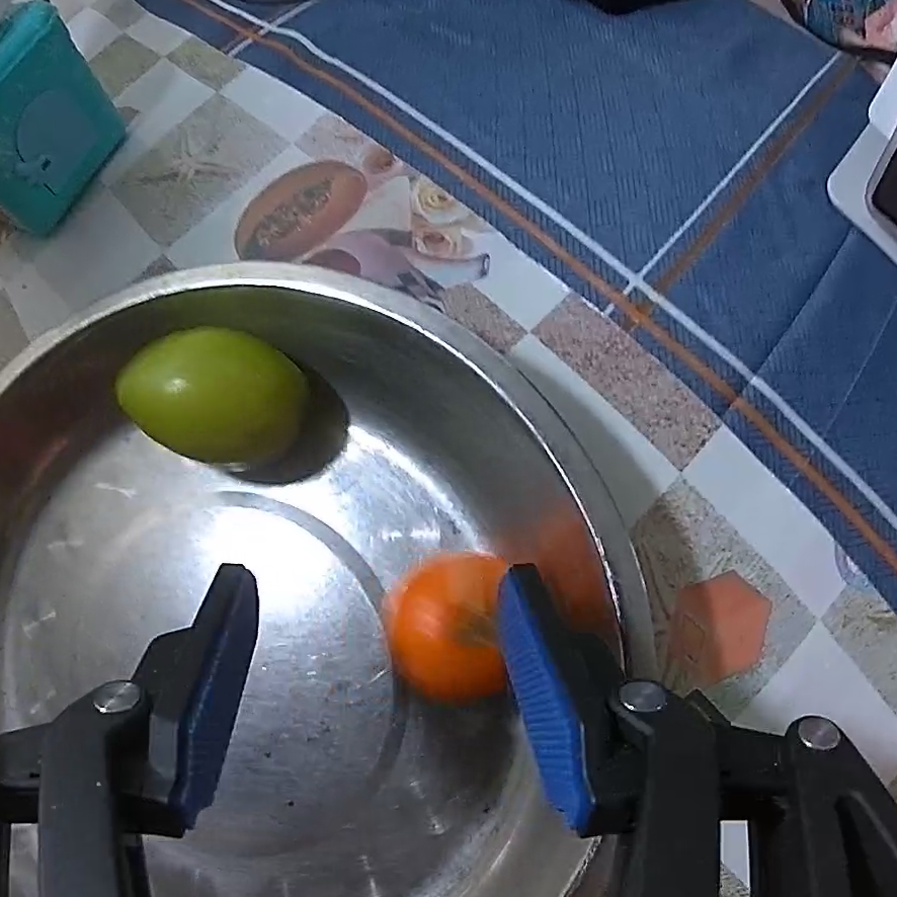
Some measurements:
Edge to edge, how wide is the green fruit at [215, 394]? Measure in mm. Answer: 38 millimeters.
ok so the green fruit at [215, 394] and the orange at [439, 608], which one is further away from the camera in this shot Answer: The green fruit.
